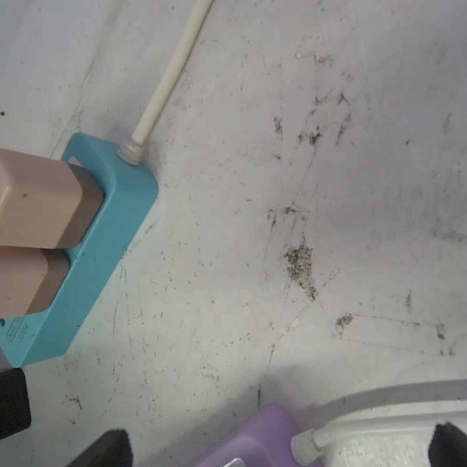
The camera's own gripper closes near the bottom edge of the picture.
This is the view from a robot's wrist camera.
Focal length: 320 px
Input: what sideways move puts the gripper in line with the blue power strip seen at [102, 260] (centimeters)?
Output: 11.1 centimeters to the left
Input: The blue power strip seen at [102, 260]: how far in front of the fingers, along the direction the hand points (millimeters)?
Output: around 126 millimeters
